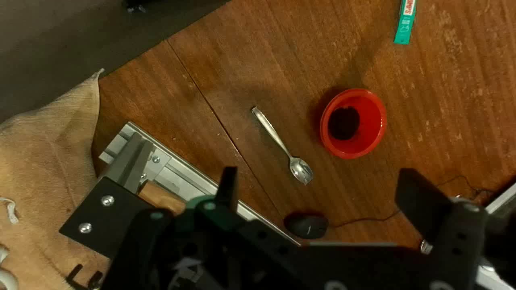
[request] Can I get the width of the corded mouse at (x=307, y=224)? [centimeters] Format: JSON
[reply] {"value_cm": 6.0}
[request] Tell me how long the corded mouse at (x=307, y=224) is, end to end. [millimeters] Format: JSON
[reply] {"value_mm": 105}
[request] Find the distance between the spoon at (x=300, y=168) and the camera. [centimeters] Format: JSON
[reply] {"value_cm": 65.2}
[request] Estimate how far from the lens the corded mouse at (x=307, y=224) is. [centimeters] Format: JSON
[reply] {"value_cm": 68.0}
